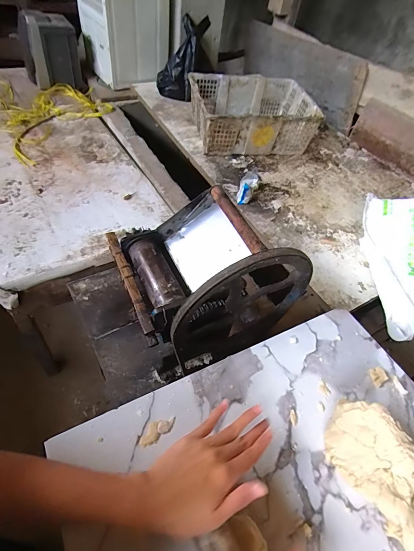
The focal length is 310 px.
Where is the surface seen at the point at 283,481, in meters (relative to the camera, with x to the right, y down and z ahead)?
(0.091, 0.245, 0.371)

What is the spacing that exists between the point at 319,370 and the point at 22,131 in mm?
1335

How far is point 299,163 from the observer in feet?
4.108

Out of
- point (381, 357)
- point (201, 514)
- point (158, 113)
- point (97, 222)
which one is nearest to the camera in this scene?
point (201, 514)

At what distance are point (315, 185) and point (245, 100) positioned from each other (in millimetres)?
522

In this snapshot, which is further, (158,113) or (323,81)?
(323,81)

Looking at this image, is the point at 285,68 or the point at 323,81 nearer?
the point at 323,81

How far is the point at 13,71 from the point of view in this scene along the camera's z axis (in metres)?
1.475

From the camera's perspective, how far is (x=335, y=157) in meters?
1.319

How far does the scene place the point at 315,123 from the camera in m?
1.188

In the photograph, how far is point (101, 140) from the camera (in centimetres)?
123.2

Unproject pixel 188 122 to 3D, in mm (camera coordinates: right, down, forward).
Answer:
(-79, -651, 1328)

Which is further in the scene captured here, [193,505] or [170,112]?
[170,112]

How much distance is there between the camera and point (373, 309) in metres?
0.976

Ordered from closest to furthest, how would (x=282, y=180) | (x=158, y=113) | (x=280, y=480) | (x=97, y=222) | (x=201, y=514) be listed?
(x=201, y=514) < (x=280, y=480) < (x=97, y=222) < (x=282, y=180) < (x=158, y=113)

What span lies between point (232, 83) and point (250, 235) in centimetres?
109.6

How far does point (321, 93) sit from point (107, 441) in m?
1.708

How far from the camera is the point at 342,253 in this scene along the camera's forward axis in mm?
951

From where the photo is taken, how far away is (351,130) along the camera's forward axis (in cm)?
141.3

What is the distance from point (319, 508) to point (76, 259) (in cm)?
76.2

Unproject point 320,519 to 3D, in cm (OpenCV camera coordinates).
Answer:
(12.8, 27.5, 35.0)

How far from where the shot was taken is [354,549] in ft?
1.105

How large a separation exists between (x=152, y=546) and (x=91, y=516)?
93 millimetres
